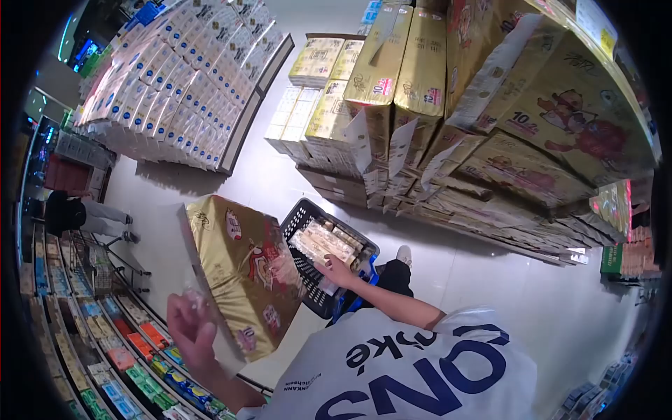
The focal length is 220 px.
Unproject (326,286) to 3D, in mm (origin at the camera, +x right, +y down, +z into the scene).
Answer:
(-61, 374, 1073)

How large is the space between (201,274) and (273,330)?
0.14m

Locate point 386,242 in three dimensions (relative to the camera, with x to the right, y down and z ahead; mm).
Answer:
(326, 190, 1429)

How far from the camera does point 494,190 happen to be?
0.52 m

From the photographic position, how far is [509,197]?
19.96 inches

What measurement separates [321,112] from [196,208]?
1.435 ft

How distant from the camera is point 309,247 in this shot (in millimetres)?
1145

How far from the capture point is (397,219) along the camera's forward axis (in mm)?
1432

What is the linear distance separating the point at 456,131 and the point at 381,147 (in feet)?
0.72

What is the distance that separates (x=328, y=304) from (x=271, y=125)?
31.55 inches

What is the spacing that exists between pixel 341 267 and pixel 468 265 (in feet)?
3.64

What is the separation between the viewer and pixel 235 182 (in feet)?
5.90

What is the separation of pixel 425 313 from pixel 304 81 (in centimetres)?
77.1

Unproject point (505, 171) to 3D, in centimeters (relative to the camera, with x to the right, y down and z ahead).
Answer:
(42.6, -10.7, 42.4)

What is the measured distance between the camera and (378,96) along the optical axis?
0.34 metres

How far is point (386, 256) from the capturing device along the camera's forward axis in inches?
54.17

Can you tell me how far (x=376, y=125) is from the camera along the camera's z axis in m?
0.41

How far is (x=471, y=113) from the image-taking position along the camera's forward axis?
259mm

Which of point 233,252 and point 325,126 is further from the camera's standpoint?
point 325,126
